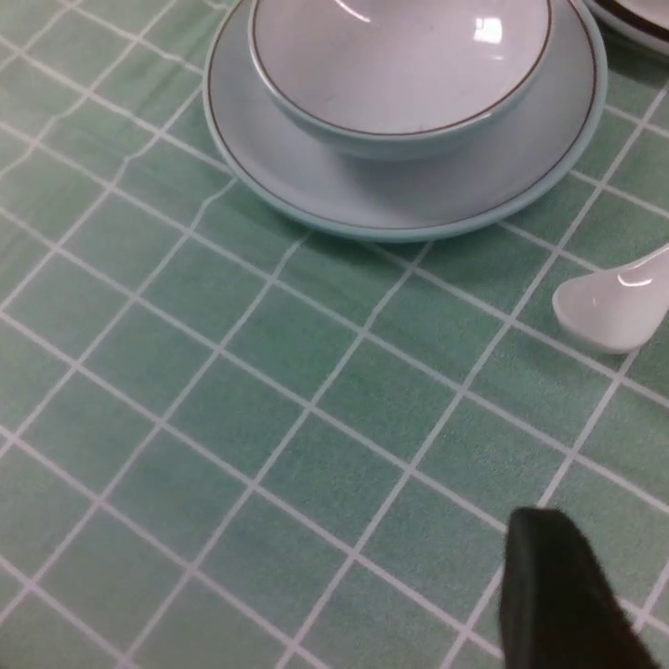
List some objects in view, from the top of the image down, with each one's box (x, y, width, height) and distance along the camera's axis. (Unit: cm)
1. white ceramic dish: [203, 0, 404, 242]; 37.0 cm
2. white bowl: [249, 0, 304, 160]; 36.4 cm

